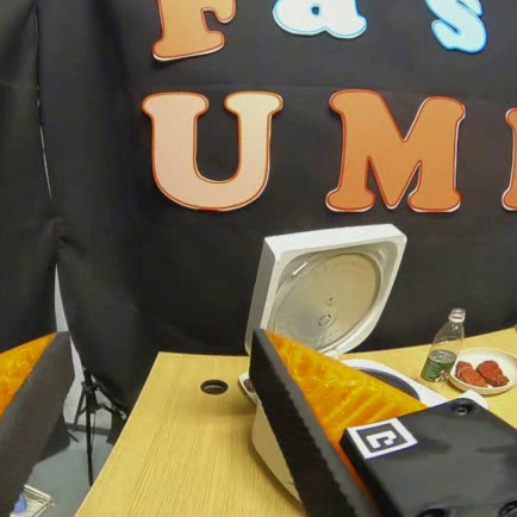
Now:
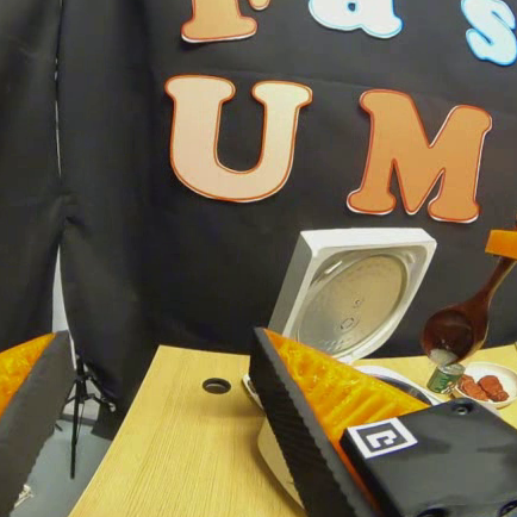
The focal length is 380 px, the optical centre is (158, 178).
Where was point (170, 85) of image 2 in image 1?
[147, 103]
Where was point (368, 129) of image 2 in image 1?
[340, 129]
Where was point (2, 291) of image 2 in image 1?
[7, 310]
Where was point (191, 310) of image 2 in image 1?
[187, 316]
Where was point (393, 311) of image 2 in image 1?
[372, 305]
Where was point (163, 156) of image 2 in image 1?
[146, 172]
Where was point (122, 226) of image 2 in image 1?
[114, 241]
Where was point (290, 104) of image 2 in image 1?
[262, 112]
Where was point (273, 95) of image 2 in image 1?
[245, 105]
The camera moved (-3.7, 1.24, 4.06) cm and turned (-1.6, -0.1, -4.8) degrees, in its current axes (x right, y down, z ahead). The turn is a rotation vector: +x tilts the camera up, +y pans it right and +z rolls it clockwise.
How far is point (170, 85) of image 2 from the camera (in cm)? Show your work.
In image 1: (147, 103)
Lens distortion: too large to triangulate
Depth ≈ 87.8 cm
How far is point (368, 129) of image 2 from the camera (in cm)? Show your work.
In image 1: (340, 129)
Lens distortion: too large to triangulate
Depth ≈ 73.3 cm
